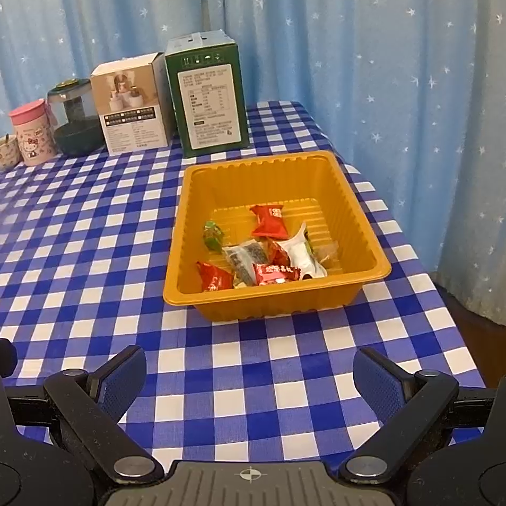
<question>Test: the orange tray at <314, 193> width greater than 13 cm?</question>
<answer>Yes.</answer>
<question>How far from the green box at <202, 63> is the red snack packet at <270, 217>, in cm? Roughly is fine.</question>
<answer>Approximately 31 cm.</answer>
<question>I need to know which is nearer the camera, the green box at <202, 63> or the red snack packet at <270, 217>.</question>
<answer>The red snack packet.</answer>
